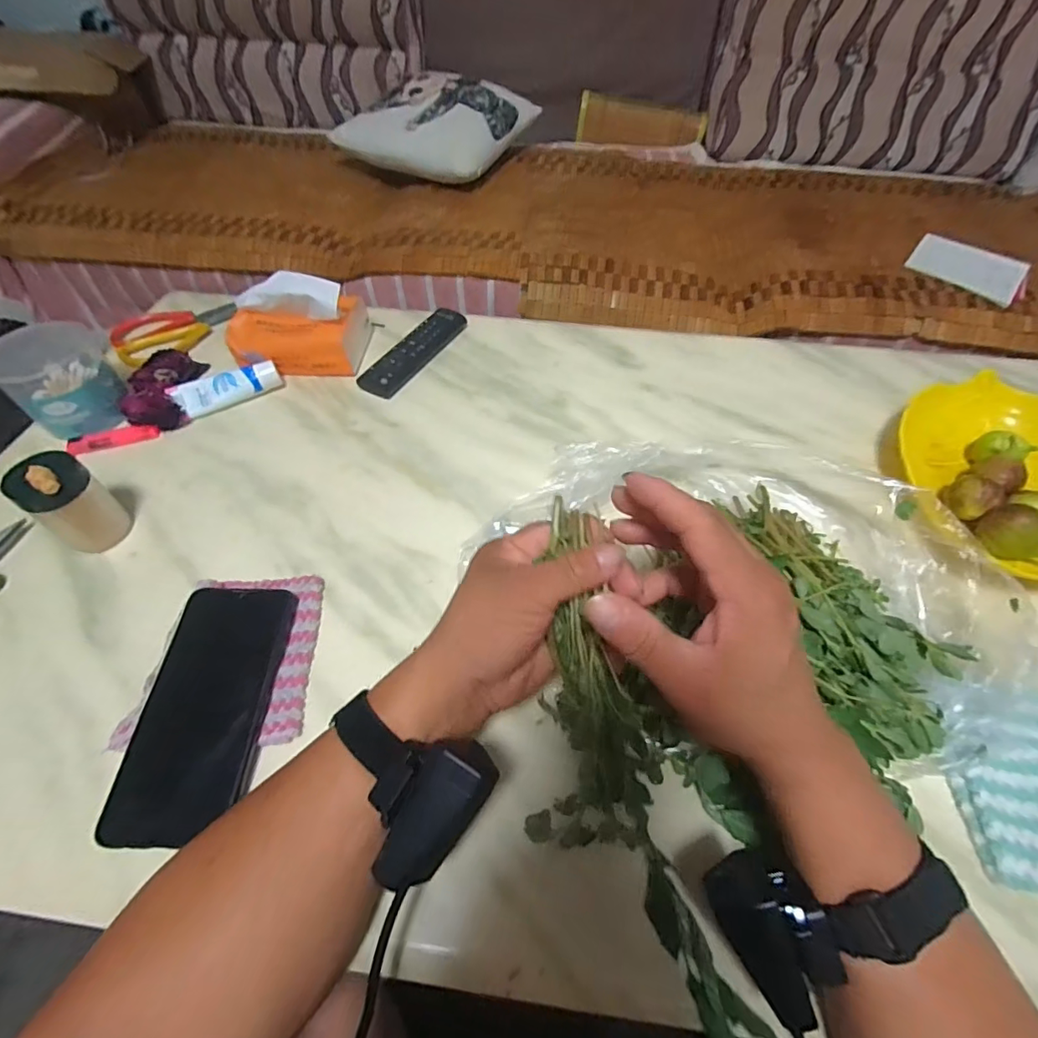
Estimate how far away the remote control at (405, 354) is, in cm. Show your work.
Edge pixels: (368, 393), (459, 312)
Actual size across the view ≈ 14.6 cm
Size in pixels = √((459 - 368)² + (393 - 312)²) = 122 px
Focal length ≈ 500 px
Distance = focal length · actual size / size in pixels = 500 · 14.6 / 122 = 59.8 cm
